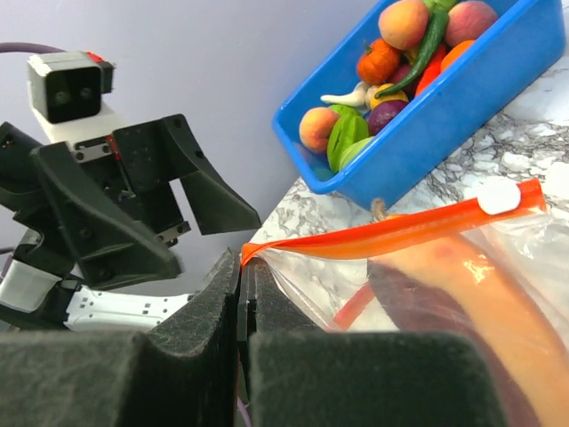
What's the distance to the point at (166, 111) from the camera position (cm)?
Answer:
approximately 69.2 centimetres
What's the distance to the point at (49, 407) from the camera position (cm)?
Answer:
approximately 2.9 centimetres
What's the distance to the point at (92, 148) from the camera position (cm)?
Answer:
approximately 27.0 centimetres
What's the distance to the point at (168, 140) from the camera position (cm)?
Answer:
approximately 29.9 centimetres
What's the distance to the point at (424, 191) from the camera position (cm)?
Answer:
approximately 55.7 centimetres
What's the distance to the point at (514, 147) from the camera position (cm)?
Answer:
approximately 49.6 centimetres
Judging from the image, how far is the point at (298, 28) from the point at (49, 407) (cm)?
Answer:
approximately 79.7 centimetres
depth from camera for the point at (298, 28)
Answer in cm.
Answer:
approximately 73.4 centimetres
